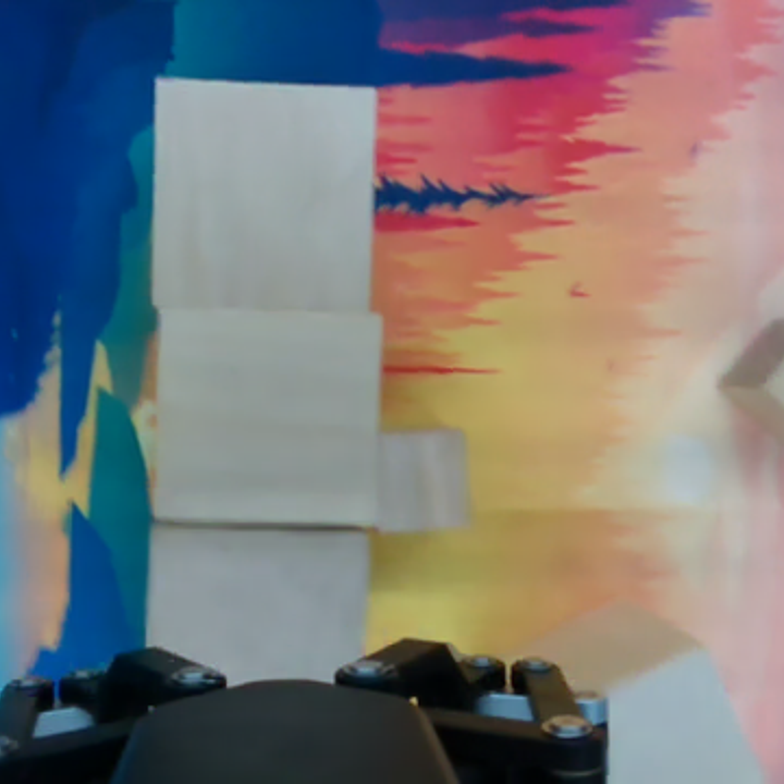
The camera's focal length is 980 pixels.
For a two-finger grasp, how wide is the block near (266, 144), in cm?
Around 5.8 centimetres across.

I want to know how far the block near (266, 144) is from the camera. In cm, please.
Estimated at 26.1 centimetres.

